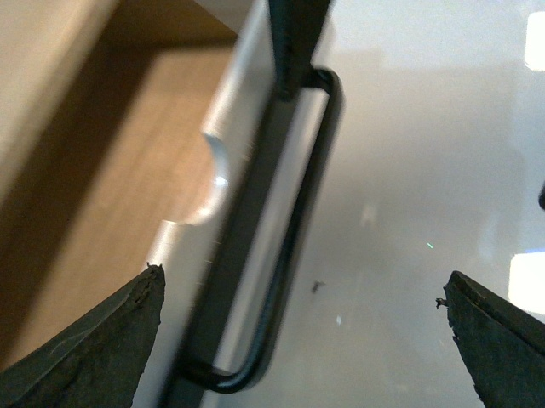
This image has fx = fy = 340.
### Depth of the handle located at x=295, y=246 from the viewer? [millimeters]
141 mm.

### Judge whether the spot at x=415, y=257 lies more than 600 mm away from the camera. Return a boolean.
False

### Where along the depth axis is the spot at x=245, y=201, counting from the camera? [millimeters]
158 mm.

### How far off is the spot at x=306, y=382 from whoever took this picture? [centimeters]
28.4 cm.

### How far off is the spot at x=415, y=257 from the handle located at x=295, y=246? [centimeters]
18.9 cm.

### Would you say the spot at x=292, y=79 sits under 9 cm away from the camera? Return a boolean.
False

